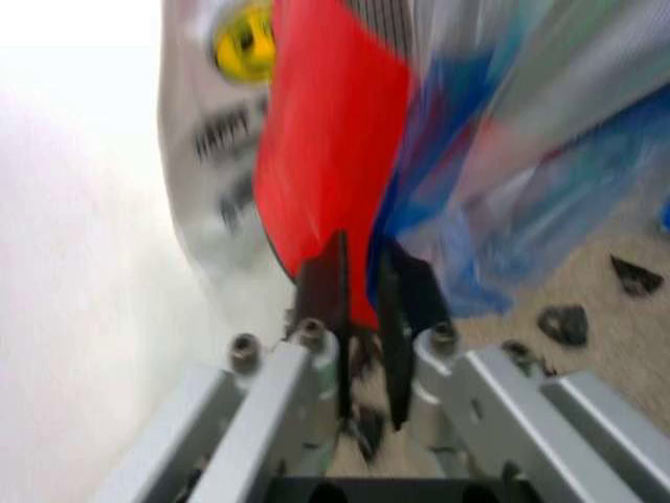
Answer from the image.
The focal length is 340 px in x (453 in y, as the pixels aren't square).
Tell me if point <544, 309> is beyond 60cm from the camera. Yes or no?

no

Along the viewing direction, how far away is point <114, 75>?

31.9cm

Do you think point <201, 312> or point <21, 331> is closer to the camera?

point <21, 331>

In the actual world, point <49, 274> is how far from point <148, 124>?

14.3cm

